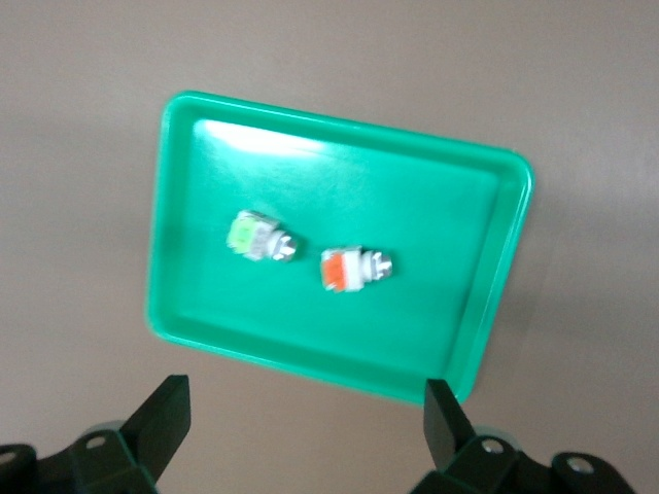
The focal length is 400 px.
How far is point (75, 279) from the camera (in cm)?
44.5
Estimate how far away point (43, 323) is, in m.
0.464
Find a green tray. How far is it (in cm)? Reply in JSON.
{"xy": [440, 203], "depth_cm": 37.5}
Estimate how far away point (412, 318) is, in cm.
40.4
